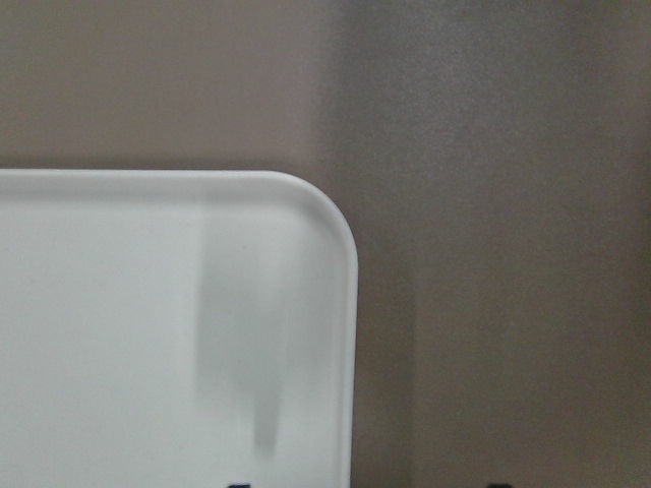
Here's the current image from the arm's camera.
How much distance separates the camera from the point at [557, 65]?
17.1 cm
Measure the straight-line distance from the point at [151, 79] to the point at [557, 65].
16.1 cm
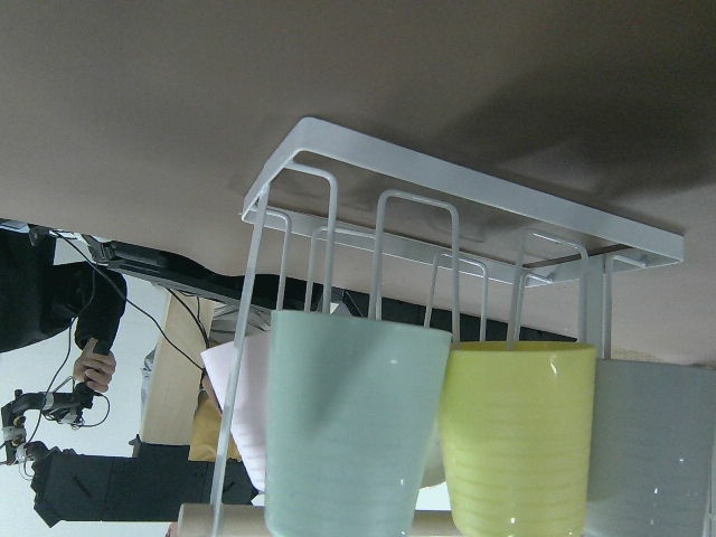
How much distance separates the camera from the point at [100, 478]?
102.3 cm
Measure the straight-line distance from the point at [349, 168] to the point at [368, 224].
10.0 cm
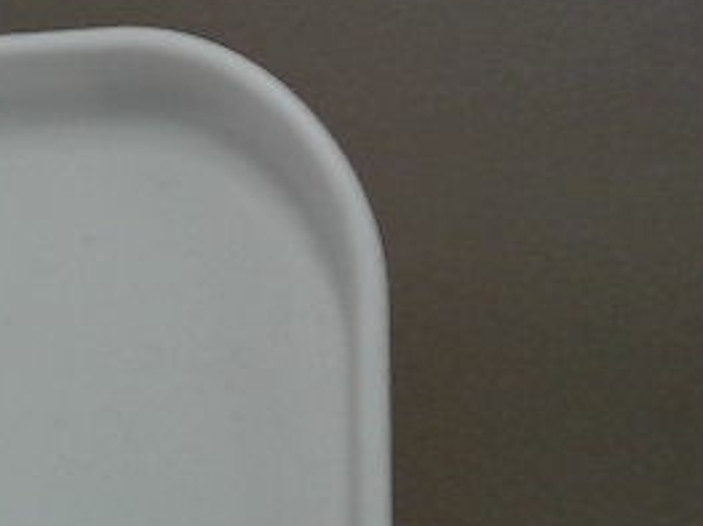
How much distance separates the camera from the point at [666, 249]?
23.1 cm
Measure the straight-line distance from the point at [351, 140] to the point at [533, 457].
6.9 cm
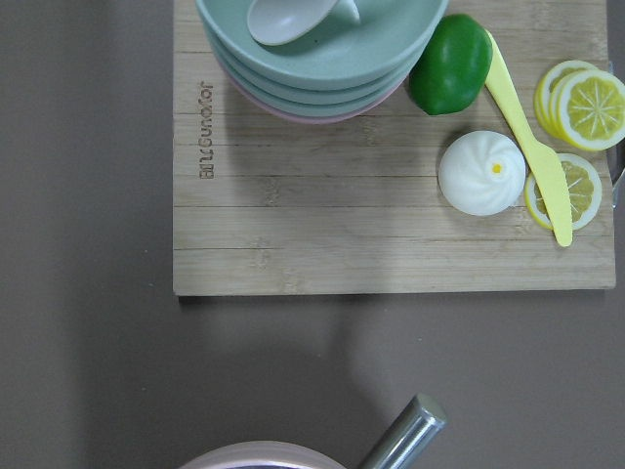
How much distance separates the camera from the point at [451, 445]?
34.4 cm
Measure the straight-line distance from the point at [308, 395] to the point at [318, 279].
8.9 cm
